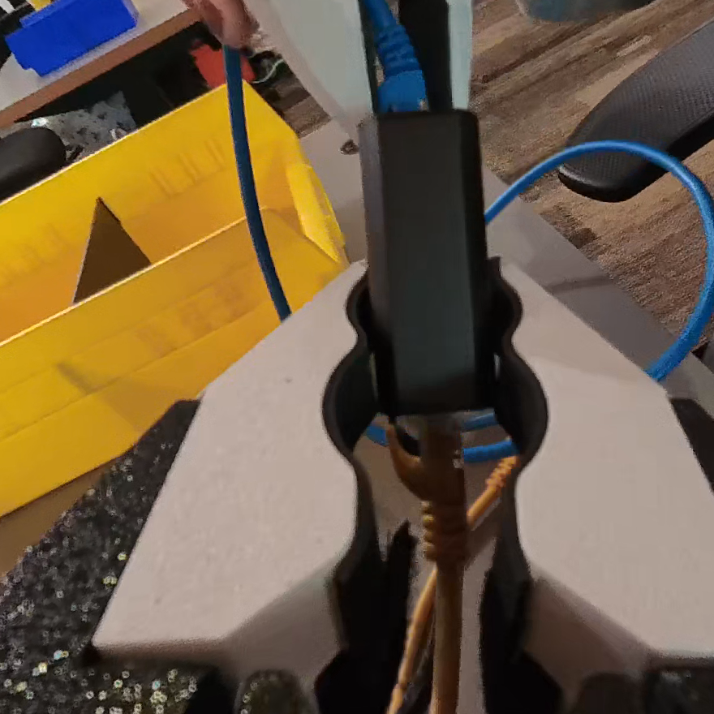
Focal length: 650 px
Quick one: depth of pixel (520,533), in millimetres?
about 72 mm

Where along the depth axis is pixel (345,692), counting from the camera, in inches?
about 9.4 in

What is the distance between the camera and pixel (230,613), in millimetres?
about 68 mm

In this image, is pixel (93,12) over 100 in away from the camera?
no

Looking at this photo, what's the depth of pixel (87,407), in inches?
about 14.7 in

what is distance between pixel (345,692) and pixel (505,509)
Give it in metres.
about 0.192 m

